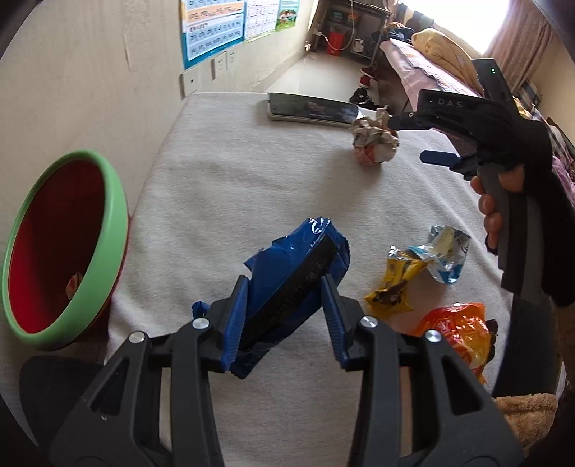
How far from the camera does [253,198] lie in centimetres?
22.1

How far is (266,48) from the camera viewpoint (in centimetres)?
92.5

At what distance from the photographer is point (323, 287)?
10.6cm

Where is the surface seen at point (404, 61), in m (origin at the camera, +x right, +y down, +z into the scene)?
(0.670, -0.927, 0.849)

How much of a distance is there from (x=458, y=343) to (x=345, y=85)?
1.768 m

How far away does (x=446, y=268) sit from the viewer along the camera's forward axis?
0.174 metres

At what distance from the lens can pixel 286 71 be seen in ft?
4.524

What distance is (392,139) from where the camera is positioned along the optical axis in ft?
0.711

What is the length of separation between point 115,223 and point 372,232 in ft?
0.839

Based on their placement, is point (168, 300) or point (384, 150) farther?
point (384, 150)

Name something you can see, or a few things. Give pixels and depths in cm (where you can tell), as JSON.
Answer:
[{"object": "yellow wrapper", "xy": [395, 283], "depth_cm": 16.4}, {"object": "bin", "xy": [72, 313]}, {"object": "glossy blue wrapper", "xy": [295, 280], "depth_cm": 11.1}, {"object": "orange wrapper", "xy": [456, 330], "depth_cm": 14.5}]

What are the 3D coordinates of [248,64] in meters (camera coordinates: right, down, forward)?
(-0.178, -0.772, 0.846)

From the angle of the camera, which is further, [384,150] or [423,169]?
[423,169]

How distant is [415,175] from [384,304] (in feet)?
0.700

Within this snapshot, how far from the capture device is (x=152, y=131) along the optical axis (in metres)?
0.494

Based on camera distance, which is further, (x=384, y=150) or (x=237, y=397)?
(x=384, y=150)

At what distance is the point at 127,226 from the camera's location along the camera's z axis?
0.179 metres

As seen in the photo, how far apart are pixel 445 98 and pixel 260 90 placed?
3.991ft
